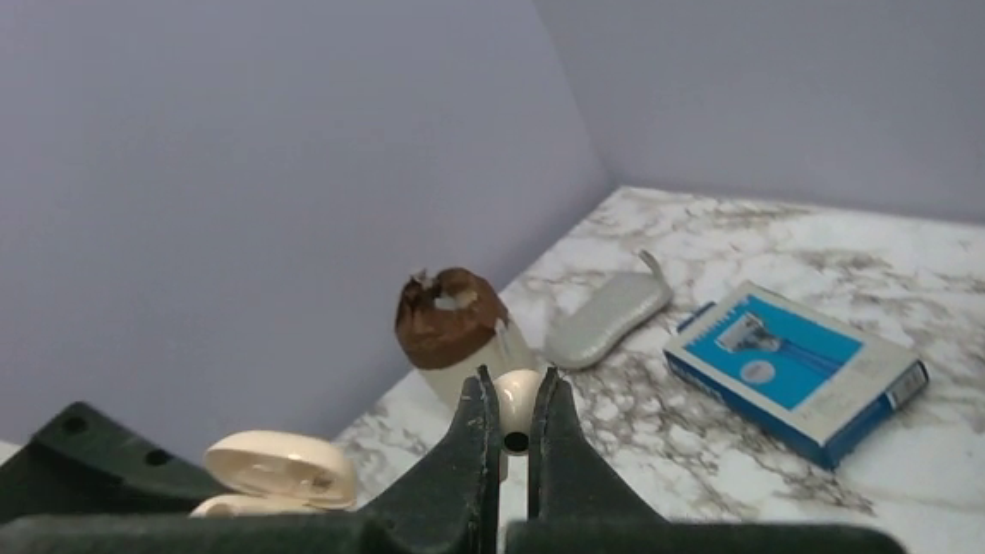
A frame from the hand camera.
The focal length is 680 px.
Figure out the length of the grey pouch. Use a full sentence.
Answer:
Lengthwise, the grey pouch comes in at around 16.1 centimetres.
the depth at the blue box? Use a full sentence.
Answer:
The depth of the blue box is 54.0 centimetres.
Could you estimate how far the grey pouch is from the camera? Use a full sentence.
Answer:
In camera coordinates, the grey pouch has a depth of 74.3 centimetres.
